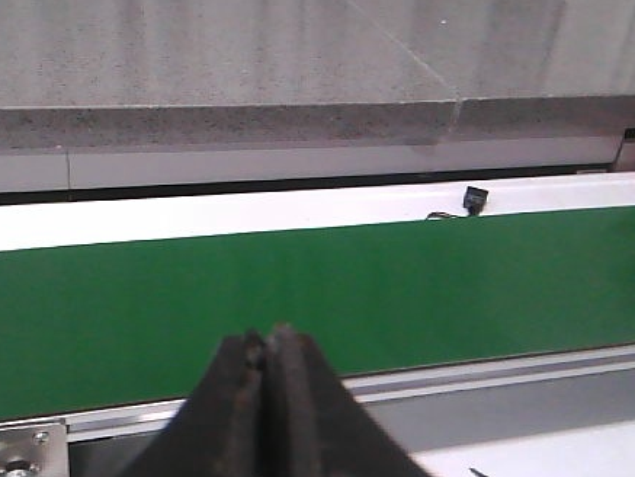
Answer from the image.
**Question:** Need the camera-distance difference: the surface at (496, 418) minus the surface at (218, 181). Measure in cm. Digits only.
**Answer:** -20.6

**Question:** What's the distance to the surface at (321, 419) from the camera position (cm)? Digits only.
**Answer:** 9.0

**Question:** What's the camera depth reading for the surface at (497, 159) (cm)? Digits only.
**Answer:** 77.8

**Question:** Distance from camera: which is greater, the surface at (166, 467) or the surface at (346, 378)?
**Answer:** surface at (346, 378)

